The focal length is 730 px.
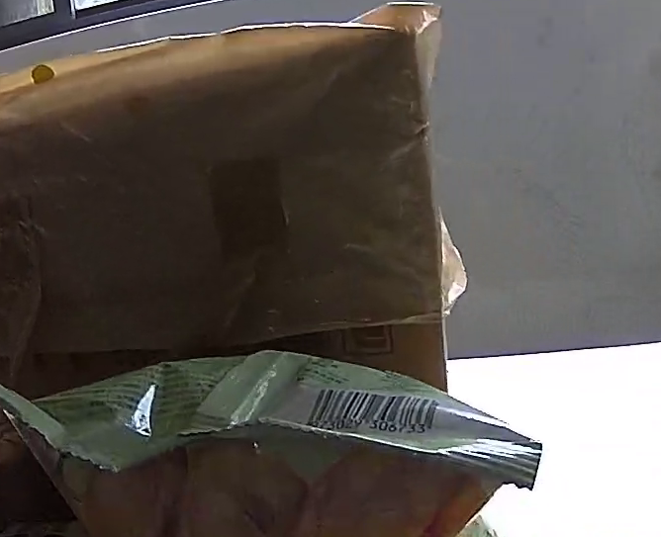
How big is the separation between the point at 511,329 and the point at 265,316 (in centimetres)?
141.4

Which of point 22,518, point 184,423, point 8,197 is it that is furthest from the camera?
point 22,518

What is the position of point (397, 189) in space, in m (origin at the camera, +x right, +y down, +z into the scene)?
(0.025, -0.030, 0.276)

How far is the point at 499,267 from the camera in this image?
160.2 cm

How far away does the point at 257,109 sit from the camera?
273mm

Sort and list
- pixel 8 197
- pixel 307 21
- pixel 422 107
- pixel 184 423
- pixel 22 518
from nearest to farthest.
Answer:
1. pixel 184 423
2. pixel 422 107
3. pixel 8 197
4. pixel 22 518
5. pixel 307 21

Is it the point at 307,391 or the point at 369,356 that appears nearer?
the point at 307,391

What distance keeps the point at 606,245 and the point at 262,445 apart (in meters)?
1.543

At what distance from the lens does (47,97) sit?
0.926 feet

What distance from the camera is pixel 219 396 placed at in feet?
0.637

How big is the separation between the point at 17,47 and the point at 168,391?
1584mm

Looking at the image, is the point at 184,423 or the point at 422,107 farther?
the point at 422,107

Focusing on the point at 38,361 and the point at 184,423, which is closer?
the point at 184,423

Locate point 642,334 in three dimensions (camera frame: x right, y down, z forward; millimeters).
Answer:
(730, 136, 1621)

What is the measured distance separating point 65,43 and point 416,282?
4.889ft

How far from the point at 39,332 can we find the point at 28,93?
4.09 inches

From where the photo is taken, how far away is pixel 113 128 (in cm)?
28.1

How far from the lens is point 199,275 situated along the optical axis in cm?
29.1

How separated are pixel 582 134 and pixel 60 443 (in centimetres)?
152.5

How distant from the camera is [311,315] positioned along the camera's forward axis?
0.288 m

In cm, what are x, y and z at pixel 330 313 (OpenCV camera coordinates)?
(0.0, 1.7, 28.7)

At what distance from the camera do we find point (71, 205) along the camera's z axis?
0.961ft

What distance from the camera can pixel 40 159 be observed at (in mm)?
289
